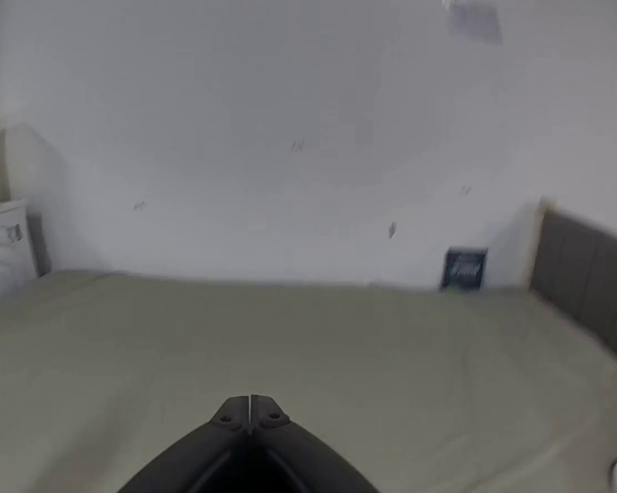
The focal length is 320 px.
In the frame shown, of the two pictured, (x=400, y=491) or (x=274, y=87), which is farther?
(x=274, y=87)

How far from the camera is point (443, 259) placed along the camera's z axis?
112.2 centimetres

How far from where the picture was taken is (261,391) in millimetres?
625

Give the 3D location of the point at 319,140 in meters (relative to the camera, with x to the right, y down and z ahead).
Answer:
(0.047, -0.367, 1.064)

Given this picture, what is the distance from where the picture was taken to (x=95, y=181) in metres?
1.129

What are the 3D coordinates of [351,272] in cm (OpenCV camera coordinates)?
(15.8, 9.1, 114.6)

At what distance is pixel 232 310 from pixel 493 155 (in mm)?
1095

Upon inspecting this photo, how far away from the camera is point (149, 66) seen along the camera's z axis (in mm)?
1024

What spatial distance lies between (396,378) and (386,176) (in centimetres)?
67.0

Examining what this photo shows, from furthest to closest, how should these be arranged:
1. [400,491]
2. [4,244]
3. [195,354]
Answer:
[4,244] > [195,354] > [400,491]

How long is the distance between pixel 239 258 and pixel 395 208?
0.595 meters

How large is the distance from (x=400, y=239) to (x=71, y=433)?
1106mm

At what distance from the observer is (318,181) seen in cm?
109.1

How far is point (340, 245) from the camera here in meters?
1.132

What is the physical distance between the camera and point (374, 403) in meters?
0.611

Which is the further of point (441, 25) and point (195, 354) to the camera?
point (441, 25)

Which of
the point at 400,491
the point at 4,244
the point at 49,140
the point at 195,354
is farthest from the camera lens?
the point at 49,140

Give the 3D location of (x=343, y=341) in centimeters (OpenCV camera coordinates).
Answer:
(10.4, 26.3, 86.0)

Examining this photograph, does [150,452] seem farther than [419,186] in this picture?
No

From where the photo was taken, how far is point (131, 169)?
1.112 metres

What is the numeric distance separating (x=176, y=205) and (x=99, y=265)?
0.497m

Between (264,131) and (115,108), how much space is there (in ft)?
2.137

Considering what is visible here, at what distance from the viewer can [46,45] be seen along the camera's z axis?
3.253 feet
